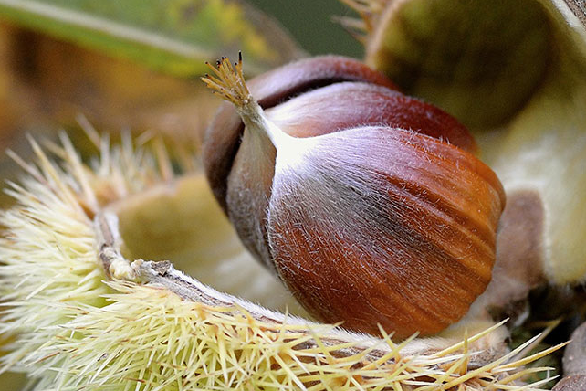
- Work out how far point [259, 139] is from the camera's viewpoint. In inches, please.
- 5.0 inches
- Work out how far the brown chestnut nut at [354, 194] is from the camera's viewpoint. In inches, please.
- 5.0 inches
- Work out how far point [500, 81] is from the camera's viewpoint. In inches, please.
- 5.6 inches
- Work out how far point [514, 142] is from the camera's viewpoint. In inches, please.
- 5.7 inches
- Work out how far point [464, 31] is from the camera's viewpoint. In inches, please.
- 5.4 inches
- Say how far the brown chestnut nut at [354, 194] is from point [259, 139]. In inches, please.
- 0.4 inches
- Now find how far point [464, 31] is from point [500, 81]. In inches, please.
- 0.3 inches
